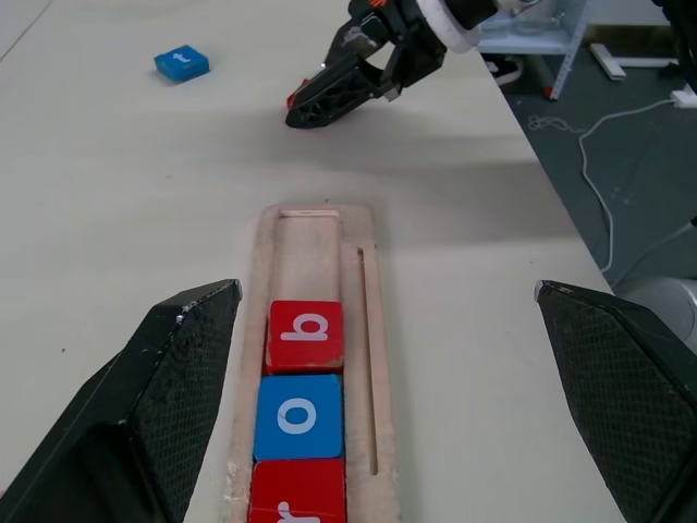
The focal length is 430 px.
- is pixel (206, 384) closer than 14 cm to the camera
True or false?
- True.
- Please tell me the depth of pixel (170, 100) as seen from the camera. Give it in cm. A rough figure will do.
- 29 cm.
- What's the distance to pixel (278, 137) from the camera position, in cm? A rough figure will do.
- 27 cm.
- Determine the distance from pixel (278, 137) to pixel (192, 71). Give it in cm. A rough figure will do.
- 10 cm.
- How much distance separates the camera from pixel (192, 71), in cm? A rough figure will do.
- 31 cm.
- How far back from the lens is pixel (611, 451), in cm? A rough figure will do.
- 7 cm.
